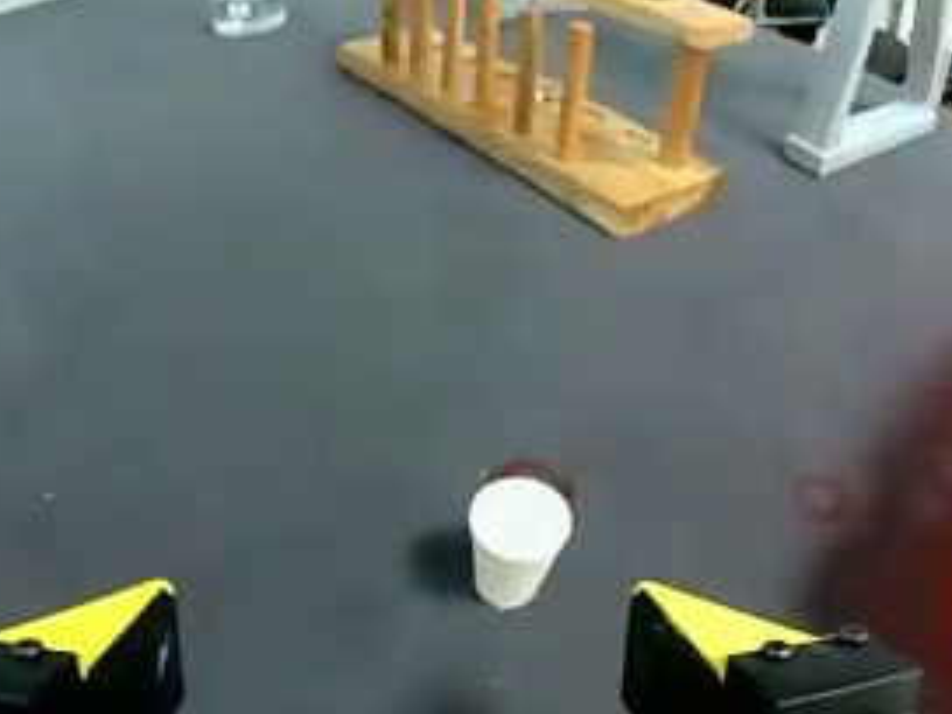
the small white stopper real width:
20 mm
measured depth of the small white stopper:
146 mm
